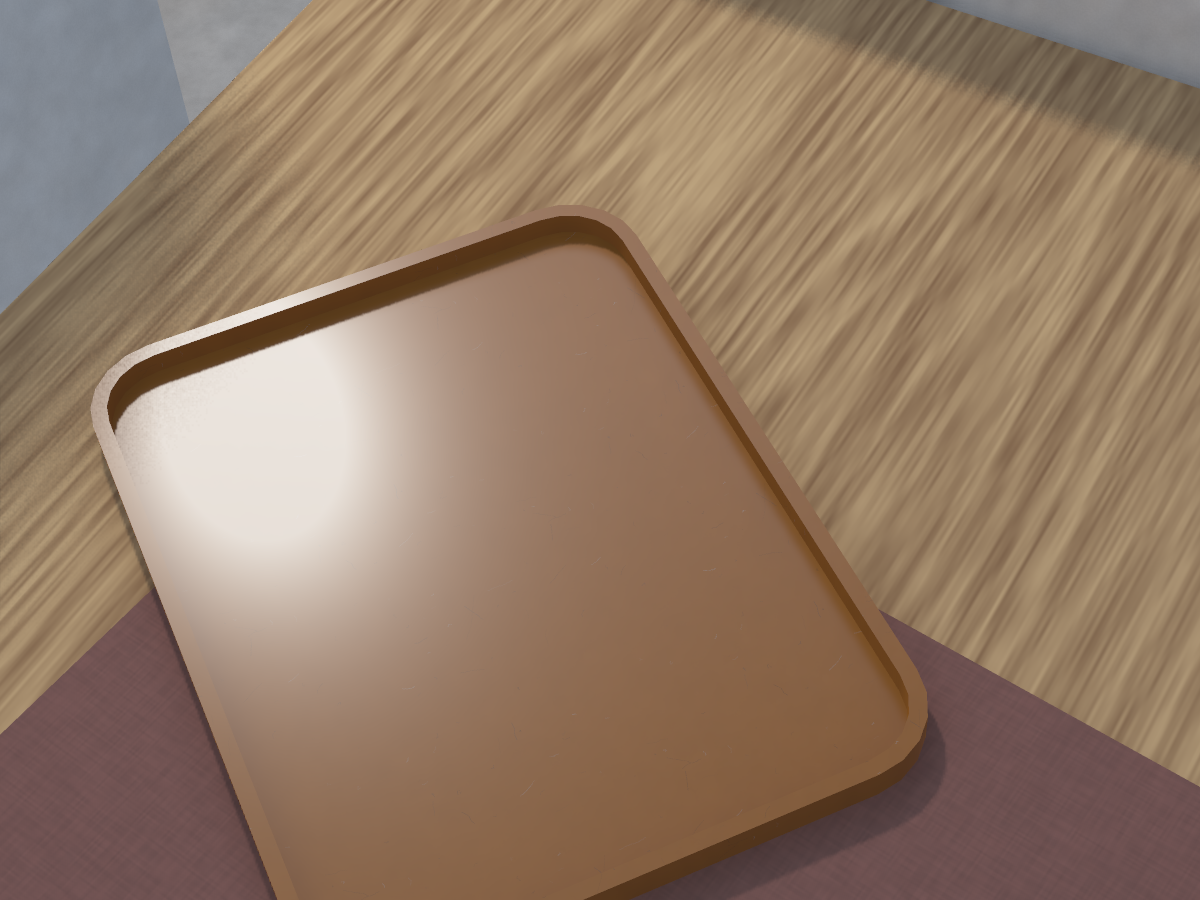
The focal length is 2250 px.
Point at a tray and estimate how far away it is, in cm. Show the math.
Position in the image: (499, 578)
Opposite edges: (198, 696), (786, 467)
Size in pixels = √((786 - 198)² + (696 - 467)²) = 631 px
Real size ≈ 20.8 cm
Distance = focal length · real size / size in pixels = 2250 · 20.8 / 631 = 74.2 cm
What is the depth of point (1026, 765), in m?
0.69
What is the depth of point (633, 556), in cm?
74.8
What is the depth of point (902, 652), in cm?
70.8
